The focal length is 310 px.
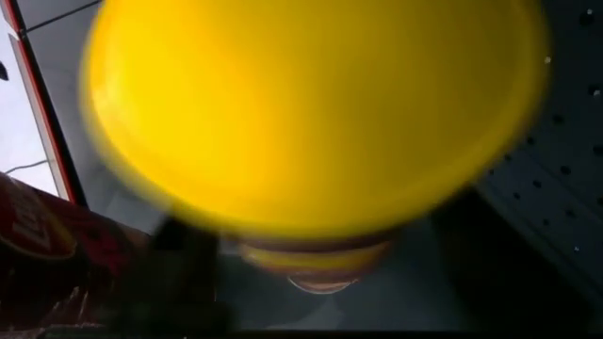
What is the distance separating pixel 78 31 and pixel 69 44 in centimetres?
2.2

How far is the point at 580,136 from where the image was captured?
0.566 ft

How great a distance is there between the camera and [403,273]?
21.7 centimetres

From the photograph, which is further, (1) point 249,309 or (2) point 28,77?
(2) point 28,77

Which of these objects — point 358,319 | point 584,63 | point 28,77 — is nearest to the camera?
point 584,63

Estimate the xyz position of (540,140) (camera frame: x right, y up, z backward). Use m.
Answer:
(0.151, 0.019, -0.193)

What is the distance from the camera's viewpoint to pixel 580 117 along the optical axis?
167 mm

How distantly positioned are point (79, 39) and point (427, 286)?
1.389ft

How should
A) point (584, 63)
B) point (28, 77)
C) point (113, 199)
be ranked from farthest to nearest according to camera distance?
point (28, 77)
point (113, 199)
point (584, 63)

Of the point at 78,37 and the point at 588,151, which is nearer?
the point at 588,151

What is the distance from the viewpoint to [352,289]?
0.704 ft

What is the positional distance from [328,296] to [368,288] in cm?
2.9

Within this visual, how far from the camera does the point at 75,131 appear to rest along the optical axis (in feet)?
0.937

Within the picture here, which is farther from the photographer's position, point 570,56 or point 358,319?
point 358,319

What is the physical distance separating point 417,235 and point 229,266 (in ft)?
0.460

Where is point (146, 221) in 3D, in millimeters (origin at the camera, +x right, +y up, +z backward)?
(-121, -41, -245)

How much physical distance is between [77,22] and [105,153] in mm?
196

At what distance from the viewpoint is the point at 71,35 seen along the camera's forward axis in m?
0.346

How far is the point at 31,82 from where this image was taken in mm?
318

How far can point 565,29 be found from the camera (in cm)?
15.1

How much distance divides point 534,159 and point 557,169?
0.013 metres

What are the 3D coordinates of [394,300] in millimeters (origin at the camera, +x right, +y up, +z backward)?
(64, -89, -210)

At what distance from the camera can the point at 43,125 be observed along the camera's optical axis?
0.961 feet
